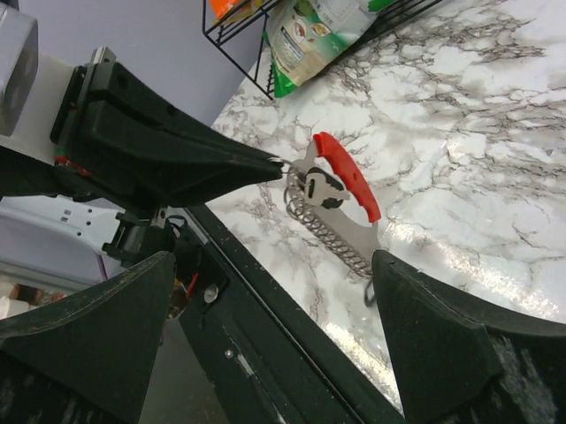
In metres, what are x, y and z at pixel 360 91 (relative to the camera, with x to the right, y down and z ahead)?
(0.111, -0.182, 0.514)

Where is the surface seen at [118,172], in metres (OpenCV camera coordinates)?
(-0.095, -0.024, 0.197)

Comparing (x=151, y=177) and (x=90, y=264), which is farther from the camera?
(x=90, y=264)

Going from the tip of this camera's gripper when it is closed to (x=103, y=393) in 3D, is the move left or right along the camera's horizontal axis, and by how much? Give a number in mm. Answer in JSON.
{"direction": "left", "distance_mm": 42}

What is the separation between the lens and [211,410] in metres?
0.443

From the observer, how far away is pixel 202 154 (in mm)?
214

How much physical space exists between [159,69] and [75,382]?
73.0 cm

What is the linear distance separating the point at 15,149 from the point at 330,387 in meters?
0.339

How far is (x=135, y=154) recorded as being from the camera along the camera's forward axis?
189mm

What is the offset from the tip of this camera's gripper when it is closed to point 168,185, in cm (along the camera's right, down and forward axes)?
(-7.2, -3.8, 8.1)

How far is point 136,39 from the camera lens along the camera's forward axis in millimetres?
653

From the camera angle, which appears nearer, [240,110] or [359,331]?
[359,331]

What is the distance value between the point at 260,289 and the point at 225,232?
0.143 metres

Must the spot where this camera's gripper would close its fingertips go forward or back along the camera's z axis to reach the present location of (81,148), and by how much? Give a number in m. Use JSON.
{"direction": "forward", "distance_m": 0.027}

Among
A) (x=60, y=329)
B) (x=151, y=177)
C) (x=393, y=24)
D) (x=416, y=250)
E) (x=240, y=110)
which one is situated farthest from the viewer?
(x=240, y=110)

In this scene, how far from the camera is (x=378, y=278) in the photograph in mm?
140

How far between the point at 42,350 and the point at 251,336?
40.6cm

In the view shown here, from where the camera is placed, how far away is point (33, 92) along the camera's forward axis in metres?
0.168

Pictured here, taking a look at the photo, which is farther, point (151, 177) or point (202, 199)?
point (202, 199)

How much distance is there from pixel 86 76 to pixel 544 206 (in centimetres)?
36.2

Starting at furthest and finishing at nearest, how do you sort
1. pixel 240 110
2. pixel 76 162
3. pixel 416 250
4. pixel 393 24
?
pixel 240 110 → pixel 393 24 → pixel 416 250 → pixel 76 162

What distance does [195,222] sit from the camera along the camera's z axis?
658mm

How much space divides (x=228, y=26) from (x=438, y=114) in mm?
368

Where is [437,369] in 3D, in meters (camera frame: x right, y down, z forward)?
(0.038, 0.039, 0.086)

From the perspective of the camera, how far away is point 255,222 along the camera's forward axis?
544 millimetres

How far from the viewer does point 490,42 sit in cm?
40.6

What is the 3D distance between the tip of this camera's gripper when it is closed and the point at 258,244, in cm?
37.0
